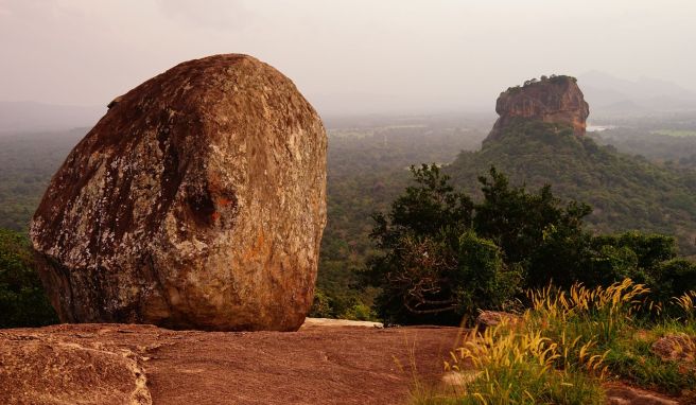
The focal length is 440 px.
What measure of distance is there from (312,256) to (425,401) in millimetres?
7162

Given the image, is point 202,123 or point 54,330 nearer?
point 54,330

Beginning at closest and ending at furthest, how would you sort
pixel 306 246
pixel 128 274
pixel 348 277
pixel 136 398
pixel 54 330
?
pixel 136 398
pixel 54 330
pixel 128 274
pixel 306 246
pixel 348 277

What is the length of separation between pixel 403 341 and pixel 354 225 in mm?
58165

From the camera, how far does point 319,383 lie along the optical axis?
5184mm

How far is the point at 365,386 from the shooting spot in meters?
5.20

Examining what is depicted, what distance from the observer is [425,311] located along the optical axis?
12.4 metres

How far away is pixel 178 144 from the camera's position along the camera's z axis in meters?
9.01

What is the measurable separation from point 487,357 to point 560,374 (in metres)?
0.73

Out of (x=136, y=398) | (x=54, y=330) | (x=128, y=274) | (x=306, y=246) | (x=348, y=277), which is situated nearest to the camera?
(x=136, y=398)

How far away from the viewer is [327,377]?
17.6ft

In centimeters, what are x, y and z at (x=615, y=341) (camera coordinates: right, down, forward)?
(316, 165, 515)

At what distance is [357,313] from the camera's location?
78.8 feet

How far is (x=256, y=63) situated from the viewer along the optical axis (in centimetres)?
1116

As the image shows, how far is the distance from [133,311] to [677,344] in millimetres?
8478

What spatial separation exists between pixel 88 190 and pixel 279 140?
4233mm

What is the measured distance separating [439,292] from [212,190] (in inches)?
311

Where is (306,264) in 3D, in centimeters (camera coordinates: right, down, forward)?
(-103, 152, 1068)

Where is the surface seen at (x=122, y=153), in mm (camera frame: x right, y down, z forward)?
(-4882, -1068, 9438)

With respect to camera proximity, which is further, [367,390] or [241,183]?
[241,183]

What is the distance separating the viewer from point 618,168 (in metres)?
72.1

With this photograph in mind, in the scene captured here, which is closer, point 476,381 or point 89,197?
point 476,381

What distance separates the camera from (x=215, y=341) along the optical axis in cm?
626
